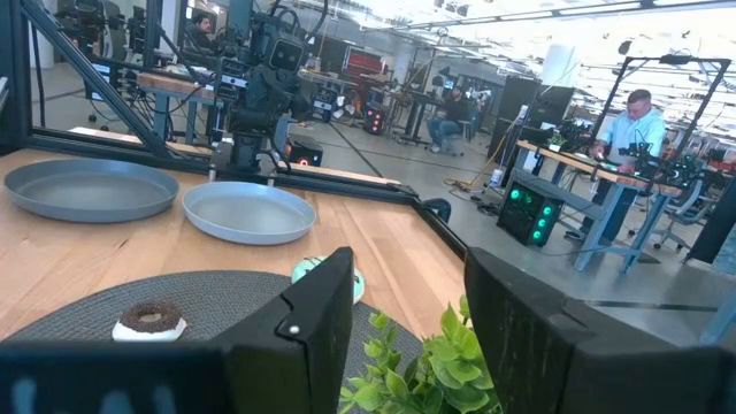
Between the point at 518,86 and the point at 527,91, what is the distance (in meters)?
0.123

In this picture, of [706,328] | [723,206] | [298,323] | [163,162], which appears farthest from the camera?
[723,206]

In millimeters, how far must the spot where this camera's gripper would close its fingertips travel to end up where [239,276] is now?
328

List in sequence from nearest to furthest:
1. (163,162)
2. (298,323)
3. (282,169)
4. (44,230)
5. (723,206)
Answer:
(298,323) < (44,230) < (163,162) < (282,169) < (723,206)

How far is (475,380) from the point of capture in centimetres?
13.1

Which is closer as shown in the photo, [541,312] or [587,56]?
[541,312]

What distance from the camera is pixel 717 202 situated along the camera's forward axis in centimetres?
355.8

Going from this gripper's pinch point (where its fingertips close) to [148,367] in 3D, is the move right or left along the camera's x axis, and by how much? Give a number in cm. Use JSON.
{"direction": "left", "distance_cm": 3.1}

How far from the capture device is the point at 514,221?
350.9cm

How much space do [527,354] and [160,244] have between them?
0.458 m

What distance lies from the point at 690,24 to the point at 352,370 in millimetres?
4769

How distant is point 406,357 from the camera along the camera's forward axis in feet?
1.149

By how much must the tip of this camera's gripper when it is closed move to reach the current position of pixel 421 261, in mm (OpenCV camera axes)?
(73, 65, 460)

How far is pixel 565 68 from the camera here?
13.661 feet

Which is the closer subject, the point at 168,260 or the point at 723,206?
the point at 168,260

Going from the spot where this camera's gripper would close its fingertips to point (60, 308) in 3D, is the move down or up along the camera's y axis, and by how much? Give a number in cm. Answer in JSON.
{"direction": "down", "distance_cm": 6.2}

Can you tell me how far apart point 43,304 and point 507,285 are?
0.384 metres

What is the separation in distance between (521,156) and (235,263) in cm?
364.7

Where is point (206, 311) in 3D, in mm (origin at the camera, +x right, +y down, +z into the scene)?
(-145, 95, 337)

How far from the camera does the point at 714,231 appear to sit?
3583 millimetres

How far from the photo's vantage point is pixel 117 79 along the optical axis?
189.1 cm

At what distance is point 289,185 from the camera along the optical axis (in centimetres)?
74.5

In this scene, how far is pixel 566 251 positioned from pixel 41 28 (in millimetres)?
3869

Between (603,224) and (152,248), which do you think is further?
(603,224)

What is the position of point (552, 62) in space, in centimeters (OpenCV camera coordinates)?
(211.8, -163.9, 422.5)

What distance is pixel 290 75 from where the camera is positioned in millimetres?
554

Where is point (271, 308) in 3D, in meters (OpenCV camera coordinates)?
(-0.017, 0.019, 0.069)
